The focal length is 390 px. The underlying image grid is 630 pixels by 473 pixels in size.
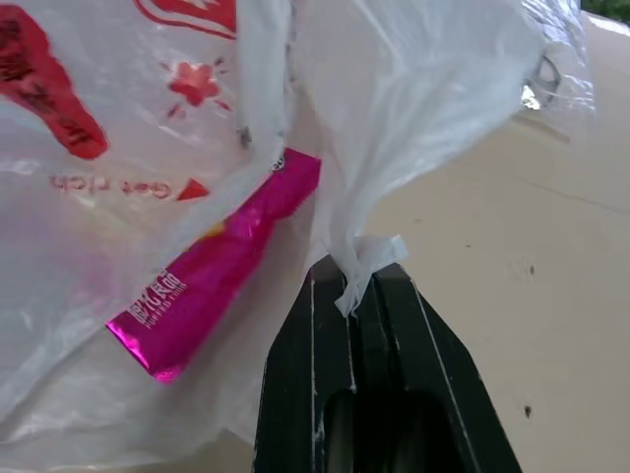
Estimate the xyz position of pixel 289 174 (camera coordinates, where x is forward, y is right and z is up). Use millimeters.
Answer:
(154, -8, 24)

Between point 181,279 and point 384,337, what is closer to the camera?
point 384,337

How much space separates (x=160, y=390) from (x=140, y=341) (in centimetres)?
2.0

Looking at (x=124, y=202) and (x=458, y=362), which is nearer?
(x=458, y=362)

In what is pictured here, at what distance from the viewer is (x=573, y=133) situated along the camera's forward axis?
29.9 centimetres

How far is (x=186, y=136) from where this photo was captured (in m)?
0.155

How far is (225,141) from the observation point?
0.157 metres

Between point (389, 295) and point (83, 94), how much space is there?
5.16 inches

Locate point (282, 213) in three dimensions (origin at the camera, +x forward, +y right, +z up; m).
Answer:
(0.153, -0.011, 0.009)

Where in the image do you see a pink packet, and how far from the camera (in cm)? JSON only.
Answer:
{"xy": [217, 271], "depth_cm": 14.1}

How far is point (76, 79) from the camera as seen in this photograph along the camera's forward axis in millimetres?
135

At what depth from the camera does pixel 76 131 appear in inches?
5.36

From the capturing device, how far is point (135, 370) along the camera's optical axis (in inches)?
5.08

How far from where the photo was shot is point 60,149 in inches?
5.42

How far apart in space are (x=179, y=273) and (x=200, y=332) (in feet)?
0.071

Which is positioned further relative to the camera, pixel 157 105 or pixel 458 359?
pixel 157 105

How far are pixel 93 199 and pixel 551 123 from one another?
31.9cm

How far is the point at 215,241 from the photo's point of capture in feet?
0.475
